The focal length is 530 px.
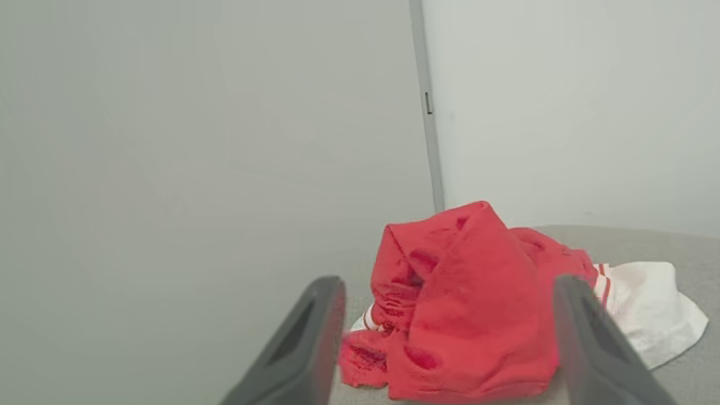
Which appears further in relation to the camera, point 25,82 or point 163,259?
point 163,259

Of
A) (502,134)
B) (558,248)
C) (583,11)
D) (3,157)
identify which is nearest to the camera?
(558,248)

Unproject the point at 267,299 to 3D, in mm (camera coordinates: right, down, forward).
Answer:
(-117, 126, 699)

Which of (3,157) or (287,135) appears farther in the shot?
(287,135)

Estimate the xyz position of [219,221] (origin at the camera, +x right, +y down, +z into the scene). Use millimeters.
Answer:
(-158, 24, 642)

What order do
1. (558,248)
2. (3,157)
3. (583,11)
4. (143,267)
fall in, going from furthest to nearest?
(583,11)
(143,267)
(3,157)
(558,248)

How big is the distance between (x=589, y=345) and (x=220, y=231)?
60.0cm

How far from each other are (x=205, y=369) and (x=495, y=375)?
44.1cm

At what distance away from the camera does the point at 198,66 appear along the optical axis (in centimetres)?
61.0

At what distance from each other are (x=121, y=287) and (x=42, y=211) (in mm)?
103

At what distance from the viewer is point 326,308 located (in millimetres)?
95

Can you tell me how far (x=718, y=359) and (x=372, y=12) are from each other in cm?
65.1

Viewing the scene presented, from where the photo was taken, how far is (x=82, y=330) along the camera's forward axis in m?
0.55

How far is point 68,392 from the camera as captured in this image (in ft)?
1.77

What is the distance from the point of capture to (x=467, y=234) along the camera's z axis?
1.131ft

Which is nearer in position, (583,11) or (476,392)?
(476,392)

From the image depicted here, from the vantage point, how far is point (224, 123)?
638 mm

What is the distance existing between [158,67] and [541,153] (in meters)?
0.53

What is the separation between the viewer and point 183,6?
0.59 m

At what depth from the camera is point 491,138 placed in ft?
2.79

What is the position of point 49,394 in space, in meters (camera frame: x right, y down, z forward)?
(-0.288, 0.181, 0.528)

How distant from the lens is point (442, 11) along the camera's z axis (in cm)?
83.3

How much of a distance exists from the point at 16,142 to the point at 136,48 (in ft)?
0.46
